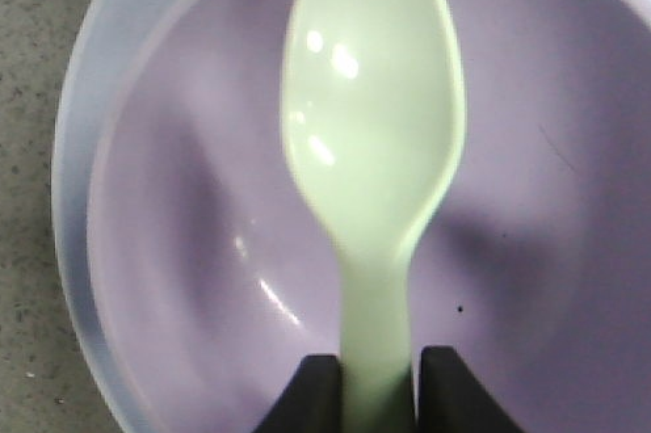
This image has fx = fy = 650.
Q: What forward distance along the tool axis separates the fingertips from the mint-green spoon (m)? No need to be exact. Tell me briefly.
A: 0.02 m forward.
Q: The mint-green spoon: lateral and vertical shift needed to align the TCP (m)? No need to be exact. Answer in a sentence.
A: Shift it 0.00 m left and 0.05 m up.
